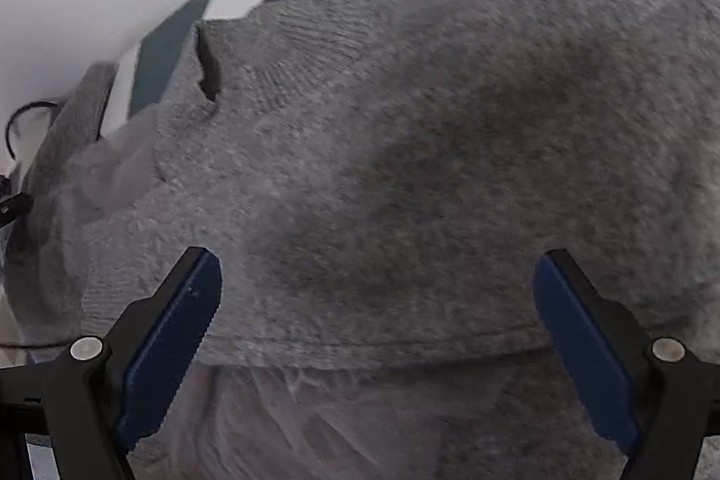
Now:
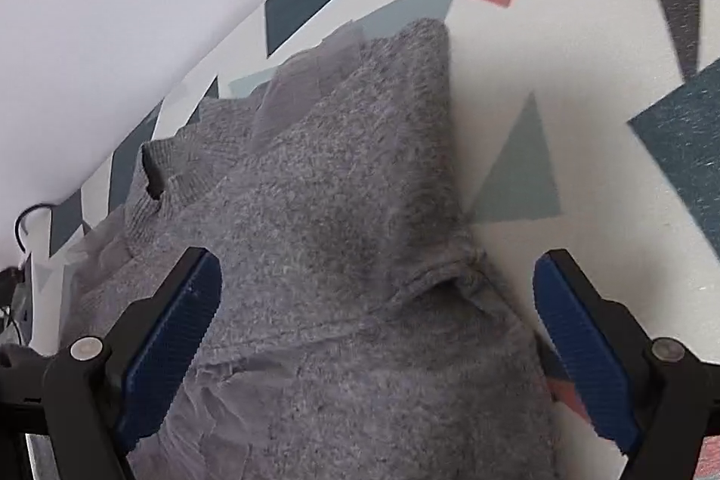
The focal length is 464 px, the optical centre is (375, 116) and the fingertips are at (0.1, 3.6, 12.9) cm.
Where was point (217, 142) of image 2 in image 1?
[328, 22]
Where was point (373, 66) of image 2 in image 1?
out of view
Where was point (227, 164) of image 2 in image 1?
[344, 54]
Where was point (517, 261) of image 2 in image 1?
out of view
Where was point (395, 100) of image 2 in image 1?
out of view
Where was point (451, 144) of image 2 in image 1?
out of view
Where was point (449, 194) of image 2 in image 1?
out of view
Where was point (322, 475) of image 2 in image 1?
out of view
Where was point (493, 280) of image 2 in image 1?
out of view
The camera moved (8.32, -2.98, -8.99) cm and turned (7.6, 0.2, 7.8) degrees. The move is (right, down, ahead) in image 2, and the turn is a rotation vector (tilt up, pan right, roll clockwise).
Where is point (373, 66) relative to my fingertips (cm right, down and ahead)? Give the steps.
Match in image 1: out of view, so can't triangulate
Depth by eye ~ 24.3 cm
Right of the camera = (x - centre x) * depth / focal length = (373 - 375) * 24.3 / 464 = -0.1 cm
Down from the camera = (y - centre y) * depth / focal length = (66 - 116) * 24.3 / 464 = -2.6 cm
From the fingertips = (right, down, depth) - fingertips = (-0.1, -2.6, 24.3) - (0.1, 3.6, 12.9) = (-0.2, -6.2, 11.4) cm
Is that point where the fingertips would close? no
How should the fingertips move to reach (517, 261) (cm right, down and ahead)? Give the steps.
Match in image 1: out of view, so can't triangulate
Depth by eye ~ 17.5 cm
Right of the camera ~ 5.7 cm
Down from the camera ~ 5.9 cm
From the fingertips = (right, down, depth) - fingertips = (5.7, 5.9, 17.5) - (0.1, 3.6, 12.9) = (5.6, 2.3, 4.6) cm
Is that point where the fingertips would close? no
